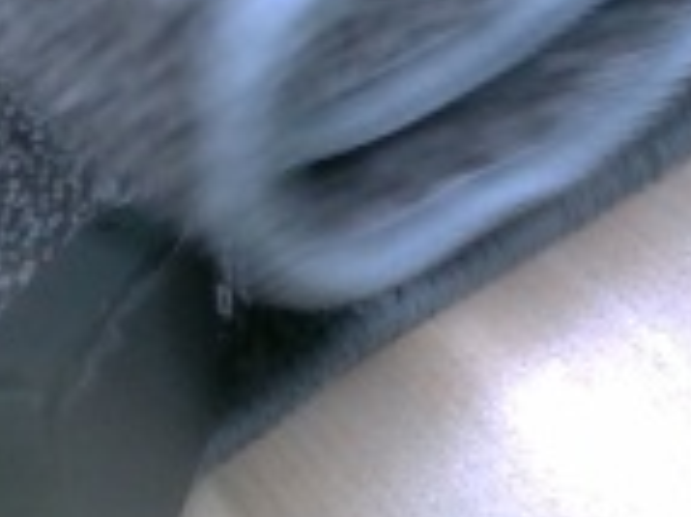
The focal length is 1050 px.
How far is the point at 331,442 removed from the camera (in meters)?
0.108

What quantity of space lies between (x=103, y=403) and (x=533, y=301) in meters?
0.054

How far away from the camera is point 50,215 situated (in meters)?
0.100

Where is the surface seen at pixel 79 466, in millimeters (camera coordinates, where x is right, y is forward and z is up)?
(-16, 69, -13)

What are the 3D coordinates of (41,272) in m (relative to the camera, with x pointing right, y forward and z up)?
(-0.021, 0.078, -0.001)

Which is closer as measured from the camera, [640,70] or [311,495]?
[640,70]

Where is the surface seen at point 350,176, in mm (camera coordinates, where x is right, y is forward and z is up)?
(1, 97, 8)

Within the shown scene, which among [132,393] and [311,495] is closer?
[132,393]

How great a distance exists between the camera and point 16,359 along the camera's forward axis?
2.68 inches

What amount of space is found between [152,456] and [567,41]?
4.7 centimetres

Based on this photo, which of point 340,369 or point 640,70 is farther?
point 340,369

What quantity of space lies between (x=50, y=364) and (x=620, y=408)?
2.37 inches

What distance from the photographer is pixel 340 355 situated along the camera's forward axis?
0.358 feet

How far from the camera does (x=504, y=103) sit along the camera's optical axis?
97 mm

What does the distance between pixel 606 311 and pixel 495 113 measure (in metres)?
0.027

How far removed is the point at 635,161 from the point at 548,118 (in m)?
0.021

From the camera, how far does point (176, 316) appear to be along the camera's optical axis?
0.272ft

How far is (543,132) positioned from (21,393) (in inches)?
2.09

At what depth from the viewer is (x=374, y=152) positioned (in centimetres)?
9.7

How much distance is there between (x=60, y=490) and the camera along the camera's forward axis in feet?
0.217

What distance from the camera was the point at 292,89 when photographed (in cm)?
9.0
